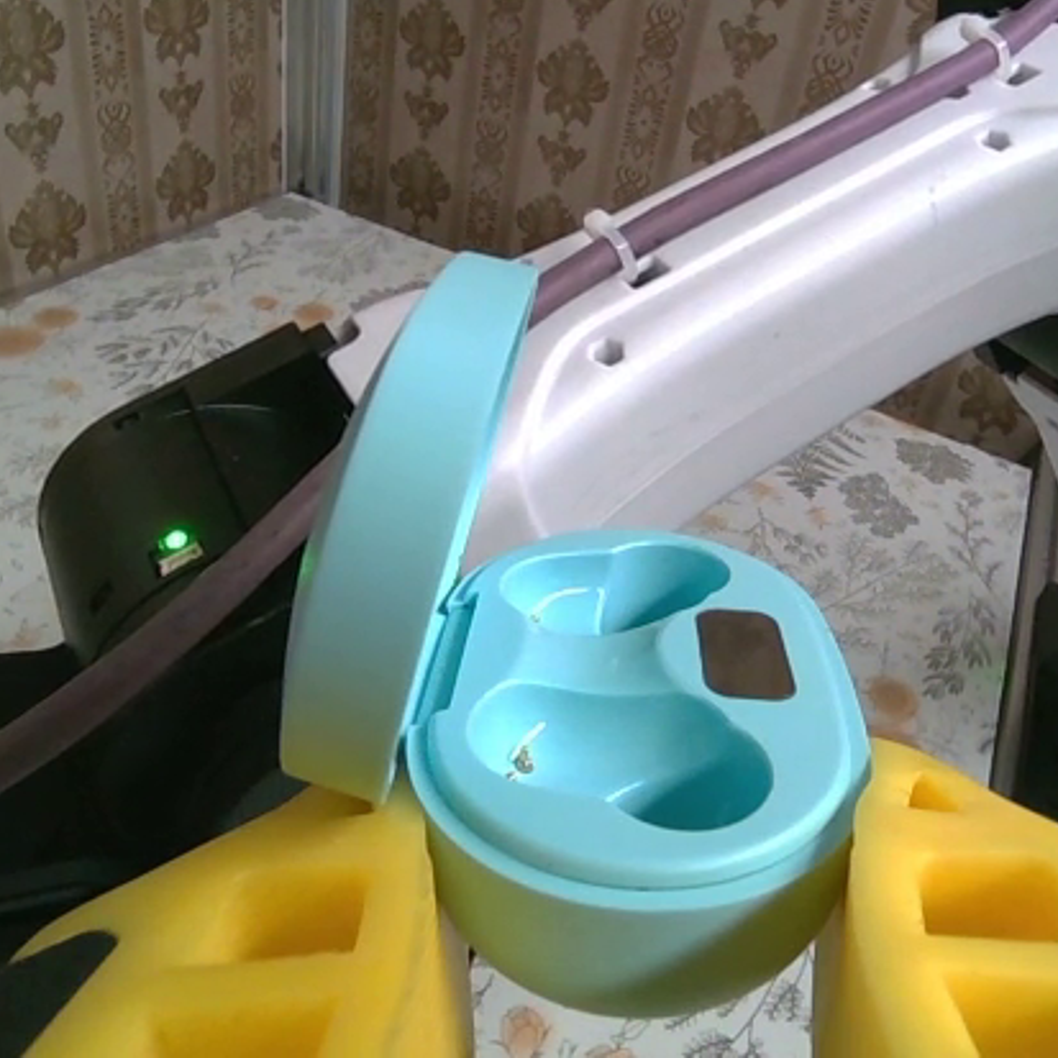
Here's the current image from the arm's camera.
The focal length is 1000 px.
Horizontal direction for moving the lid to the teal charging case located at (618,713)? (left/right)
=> right
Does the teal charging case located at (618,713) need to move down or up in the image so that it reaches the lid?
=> up
